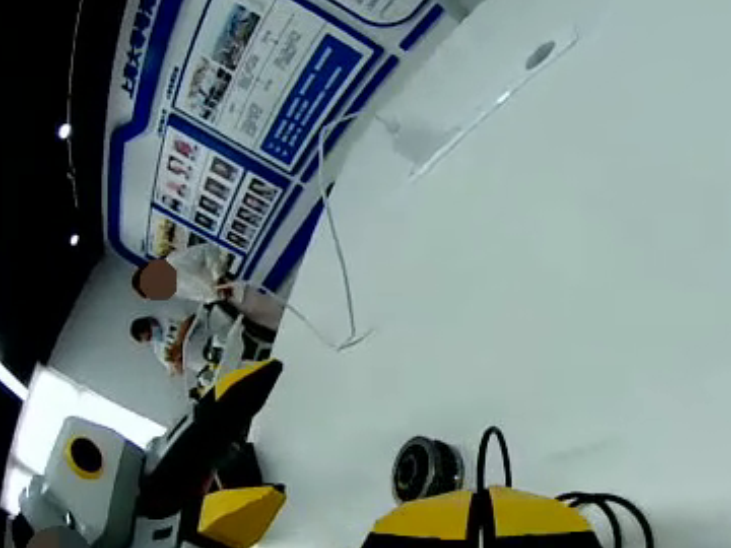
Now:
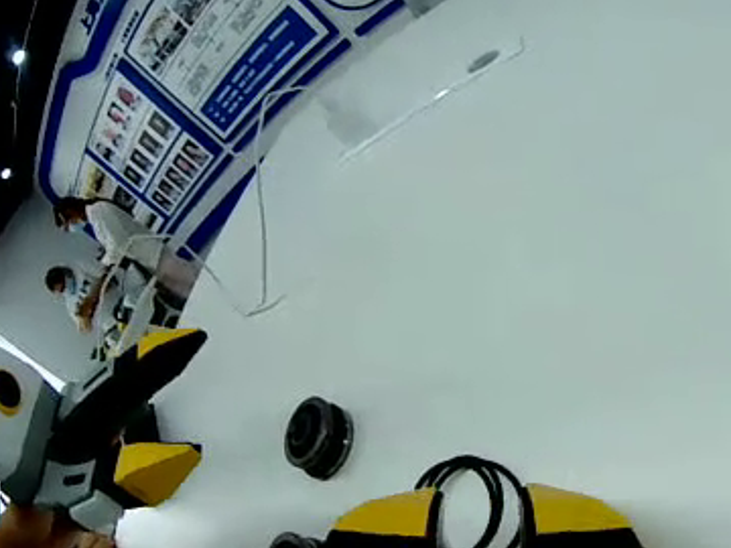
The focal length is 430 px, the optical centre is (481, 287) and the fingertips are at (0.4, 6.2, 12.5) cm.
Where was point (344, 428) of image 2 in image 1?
[454, 467]
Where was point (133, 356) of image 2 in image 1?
[211, 398]
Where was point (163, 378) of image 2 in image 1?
[246, 415]
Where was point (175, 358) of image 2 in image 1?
[253, 393]
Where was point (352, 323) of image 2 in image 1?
[445, 351]
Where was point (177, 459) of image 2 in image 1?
[262, 502]
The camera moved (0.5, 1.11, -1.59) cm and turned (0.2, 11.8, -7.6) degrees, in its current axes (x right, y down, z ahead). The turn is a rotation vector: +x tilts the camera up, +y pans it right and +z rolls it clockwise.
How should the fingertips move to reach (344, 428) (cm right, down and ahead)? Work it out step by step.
Same point in image 1: (454, 467)
Lens distortion: large, but it mostly cancels out here
With the camera's turn undone = (454, 467) rotated by (-0.2, -11.8, 7.6) degrees = (338, 465)
Disparity in y = 465 - 428 = 37 px
Pixels from centre = 465 - 287 = 178 px
Depth = (focal length · move down - pixels from centre · move ahead) / disparity = (430 · 1.11 - 178 · (-1.59)) / 37 = (477.3 - (-283.02)) / 37 = 760.32 / 37 = 20.5 cm
Right of the camera ≈ -7.0 cm
Down from the camera ≈ 7.3 cm
Offset = (right, down, depth) - fingertips = (-7.0, 7.3, 20.5) - (0.4, 6.2, 12.5) = (-7.4, 1.1, 8.0) cm
Between the fingers? no
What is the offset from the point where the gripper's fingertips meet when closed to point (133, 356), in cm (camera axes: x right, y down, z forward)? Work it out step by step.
Same point in image 1: (211, 398)
Lens distortion: too large to triangulate
Depth by eye ≈ 17.7 cm
Right of the camera ≈ -19.2 cm
Down from the camera ≈ 3.8 cm
Offset = (right, down, depth) - fingertips = (-19.2, 3.8, 17.7) - (0.4, 6.2, 12.5) = (-19.6, -2.4, 5.2) cm
Between the fingers? no
